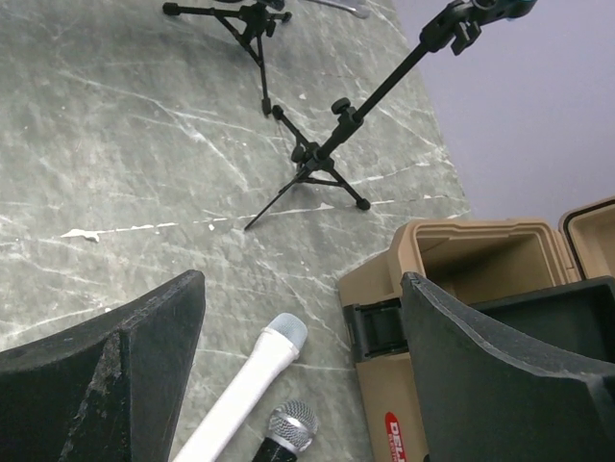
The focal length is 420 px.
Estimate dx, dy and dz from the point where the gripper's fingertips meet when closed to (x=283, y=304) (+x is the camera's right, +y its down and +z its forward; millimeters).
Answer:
(-26, 70, 355)

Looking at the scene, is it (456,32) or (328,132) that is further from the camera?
(328,132)

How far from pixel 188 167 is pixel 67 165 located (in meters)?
0.128

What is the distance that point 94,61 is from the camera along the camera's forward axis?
1.645ft

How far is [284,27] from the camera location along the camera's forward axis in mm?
660

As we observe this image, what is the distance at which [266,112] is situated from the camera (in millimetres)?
584

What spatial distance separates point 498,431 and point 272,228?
47.0 centimetres

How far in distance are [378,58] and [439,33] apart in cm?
44.5

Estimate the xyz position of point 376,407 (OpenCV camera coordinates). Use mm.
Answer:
(78, 199, 468)

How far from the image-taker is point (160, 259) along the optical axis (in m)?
0.459

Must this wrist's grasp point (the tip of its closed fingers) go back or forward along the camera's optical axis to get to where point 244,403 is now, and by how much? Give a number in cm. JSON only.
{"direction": "forward", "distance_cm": 26.8}

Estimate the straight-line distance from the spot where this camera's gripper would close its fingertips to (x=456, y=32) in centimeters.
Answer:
26.2

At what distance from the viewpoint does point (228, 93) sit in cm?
57.0

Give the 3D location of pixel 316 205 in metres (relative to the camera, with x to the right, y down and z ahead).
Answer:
(0.013, -0.035, 0.573)

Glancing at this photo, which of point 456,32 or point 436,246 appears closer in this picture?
point 456,32

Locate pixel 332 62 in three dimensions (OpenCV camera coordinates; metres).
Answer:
(0.040, -0.277, 0.681)

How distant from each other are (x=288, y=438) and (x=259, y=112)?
0.411 m

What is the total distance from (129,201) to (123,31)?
0.235 meters

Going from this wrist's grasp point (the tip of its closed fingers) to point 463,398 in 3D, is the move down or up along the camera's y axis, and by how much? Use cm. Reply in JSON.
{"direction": "down", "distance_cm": 1.7}

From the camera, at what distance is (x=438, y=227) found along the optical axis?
0.416 meters

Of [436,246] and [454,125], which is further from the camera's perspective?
[454,125]

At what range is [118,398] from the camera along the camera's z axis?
8.9cm

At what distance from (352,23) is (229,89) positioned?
0.996ft

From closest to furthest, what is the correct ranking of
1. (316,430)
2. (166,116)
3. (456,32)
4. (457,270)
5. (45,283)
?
(456,32) < (45,283) < (316,430) < (166,116) < (457,270)

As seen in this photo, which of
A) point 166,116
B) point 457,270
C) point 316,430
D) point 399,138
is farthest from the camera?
point 399,138

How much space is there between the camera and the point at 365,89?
69.3 centimetres

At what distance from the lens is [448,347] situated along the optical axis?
96 mm
